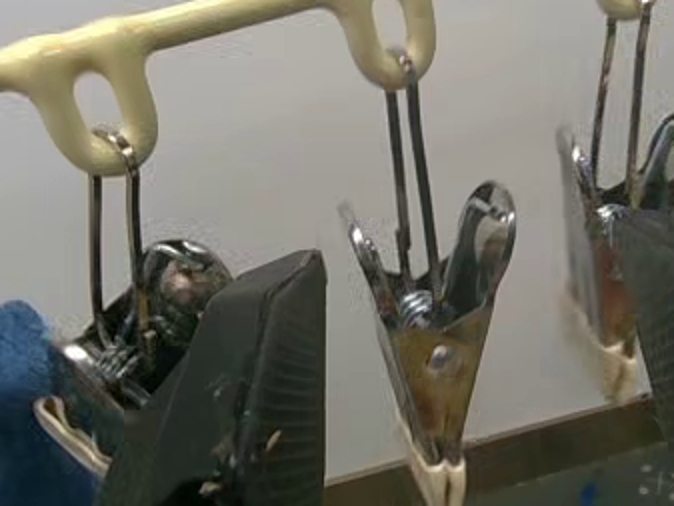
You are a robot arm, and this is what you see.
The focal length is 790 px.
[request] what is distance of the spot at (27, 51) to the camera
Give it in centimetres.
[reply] 16 centimetres.
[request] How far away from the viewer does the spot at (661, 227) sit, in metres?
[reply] 0.09 metres.
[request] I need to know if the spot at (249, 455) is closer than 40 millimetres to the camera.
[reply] No.
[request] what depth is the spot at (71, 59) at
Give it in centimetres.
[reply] 16 centimetres.
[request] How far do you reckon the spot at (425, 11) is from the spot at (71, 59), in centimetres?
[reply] 8 centimetres.
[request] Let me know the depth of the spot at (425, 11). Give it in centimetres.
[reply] 18 centimetres.
